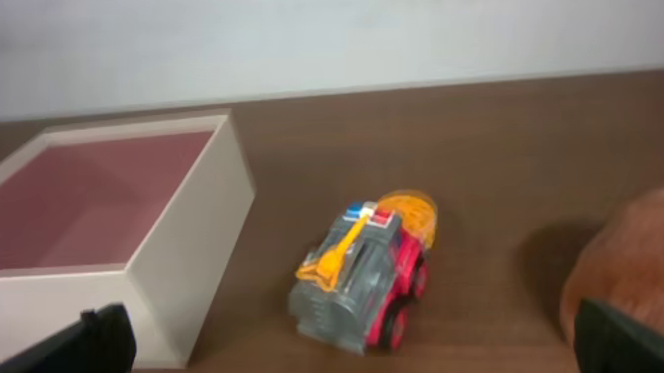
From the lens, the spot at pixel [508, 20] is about 0.550m away.
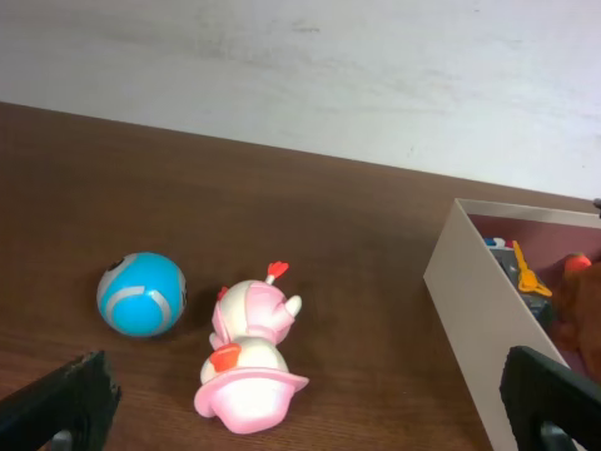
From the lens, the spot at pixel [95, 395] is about 0.089m away.
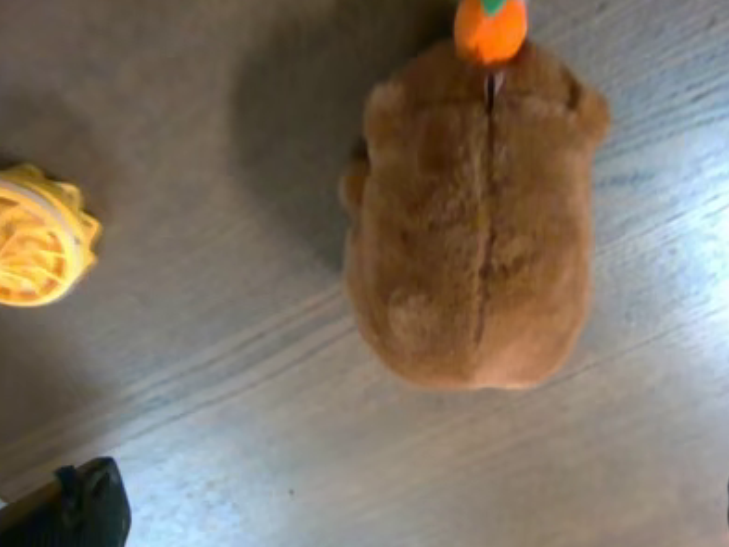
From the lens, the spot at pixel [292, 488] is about 0.319m away.
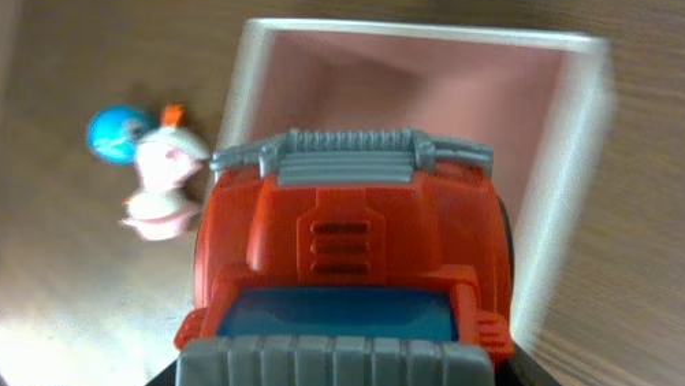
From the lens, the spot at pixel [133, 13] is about 0.537m away.
